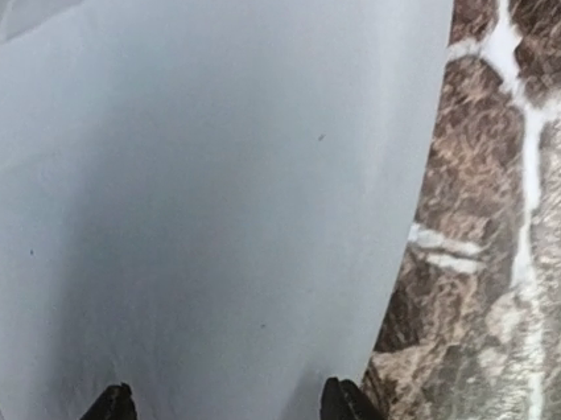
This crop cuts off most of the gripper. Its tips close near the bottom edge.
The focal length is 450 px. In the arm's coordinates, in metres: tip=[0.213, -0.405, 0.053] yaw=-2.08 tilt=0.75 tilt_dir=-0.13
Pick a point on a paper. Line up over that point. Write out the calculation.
Paper: at (176, 172)
Spot straight below the gripper: (269, 374)
Offset right in the image ~ -0.031 m
Offset up in the image ~ 0.065 m
Image right, in the arm's axes = (cos(yaw), sin(yaw)) = (cos(-2.08), sin(-2.08)) = (-0.487, -0.873)
Image up, in the arm's axes = (-sin(yaw), cos(yaw)) = (0.873, -0.487)
Move = offset right * image right + offset up * image up = -0.031 * (-0.487, -0.873) + 0.065 * (0.873, -0.487) = (0.072, -0.005) m
Goal = tip + move = (0.213, -0.405) + (0.072, -0.005) = (0.285, -0.410) m
Distance to move = sqrt(0.072**2 + (-0.005)**2) = 0.072 m
Lined up before the move (within 0.02 m)? 0.072 >= 0.02, so no
